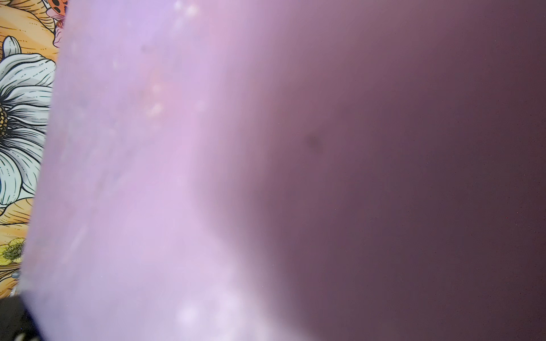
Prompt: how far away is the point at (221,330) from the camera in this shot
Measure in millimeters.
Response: Maybe 54 mm.

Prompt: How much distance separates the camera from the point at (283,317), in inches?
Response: That's 2 in.

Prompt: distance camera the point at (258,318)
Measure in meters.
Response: Depth: 0.05 m.

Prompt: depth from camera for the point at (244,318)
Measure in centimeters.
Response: It's roughly 5 cm from the lens.

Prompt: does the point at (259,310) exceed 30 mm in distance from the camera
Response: yes

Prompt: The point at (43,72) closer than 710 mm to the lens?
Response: yes

